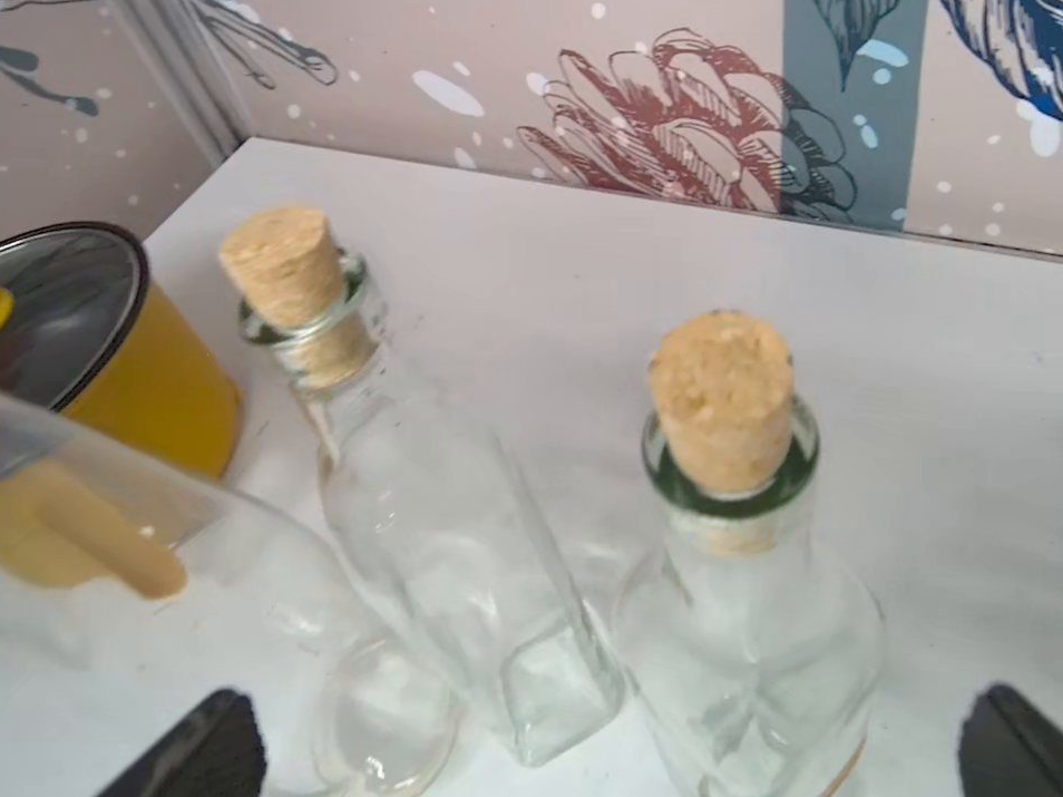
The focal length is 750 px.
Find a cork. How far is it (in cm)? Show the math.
Location: (718, 372)
Edges: (660, 423), (793, 383)
Apparent size = √((793 - 660)² + (423 - 383)²) = 139 px
Actual size ≈ 2.1 cm
Depth = focal length · actual size / apparent size = 750 · 2.1 / 139 = 11.3 cm
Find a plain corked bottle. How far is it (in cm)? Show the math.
Location: (457, 567)
Edges: (331, 526), (495, 437)
Apparent size = √((495 - 331)² + (526 - 437)²) = 187 px
Actual size ≈ 5.0 cm
Depth = focal length · actual size / apparent size = 750 · 5.0 / 187 = 20.1 cm
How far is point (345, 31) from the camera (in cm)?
62.1
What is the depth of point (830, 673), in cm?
16.4
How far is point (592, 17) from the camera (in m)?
0.524
